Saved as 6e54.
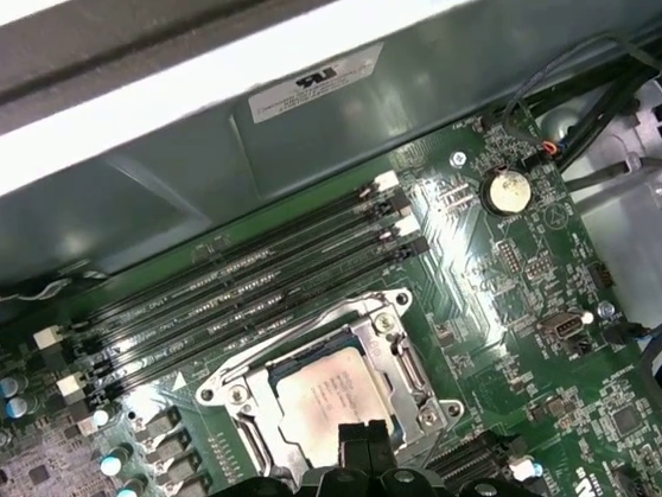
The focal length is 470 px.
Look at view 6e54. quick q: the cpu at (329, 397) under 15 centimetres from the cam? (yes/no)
No.
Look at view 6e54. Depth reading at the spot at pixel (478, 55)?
Around 13.8 centimetres.
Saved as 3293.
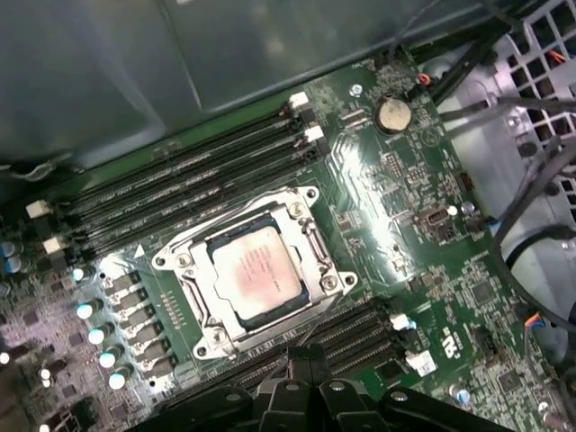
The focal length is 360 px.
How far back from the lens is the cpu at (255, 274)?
Around 19.8 centimetres.
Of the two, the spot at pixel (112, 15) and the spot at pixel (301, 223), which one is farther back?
The spot at pixel (301, 223).
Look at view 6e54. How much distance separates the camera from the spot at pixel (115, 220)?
Around 13.8 centimetres.
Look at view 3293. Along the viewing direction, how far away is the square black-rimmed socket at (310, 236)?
Around 20.5 centimetres.
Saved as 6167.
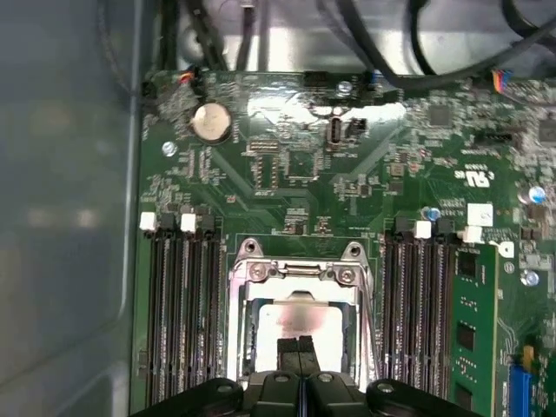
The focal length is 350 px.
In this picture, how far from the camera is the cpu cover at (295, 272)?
Around 18.0 centimetres.
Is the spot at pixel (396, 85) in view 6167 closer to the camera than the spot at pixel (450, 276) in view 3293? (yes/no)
Yes.
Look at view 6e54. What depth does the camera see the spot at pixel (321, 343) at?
Around 20.2 centimetres.
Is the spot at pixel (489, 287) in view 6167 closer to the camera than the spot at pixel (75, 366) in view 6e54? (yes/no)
Yes.
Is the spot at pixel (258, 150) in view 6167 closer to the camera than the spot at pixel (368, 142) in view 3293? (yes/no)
Yes.
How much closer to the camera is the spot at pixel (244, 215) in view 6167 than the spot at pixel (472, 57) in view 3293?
4.7 centimetres.
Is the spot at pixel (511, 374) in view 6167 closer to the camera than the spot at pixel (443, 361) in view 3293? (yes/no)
Yes.
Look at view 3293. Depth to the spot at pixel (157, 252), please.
Around 20.1 centimetres.
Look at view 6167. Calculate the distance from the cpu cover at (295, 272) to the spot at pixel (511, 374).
Around 12.5 centimetres.
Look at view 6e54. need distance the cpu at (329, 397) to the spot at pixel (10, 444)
Around 13.3 centimetres.
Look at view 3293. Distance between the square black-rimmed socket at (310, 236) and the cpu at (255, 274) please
Around 3.8 centimetres.
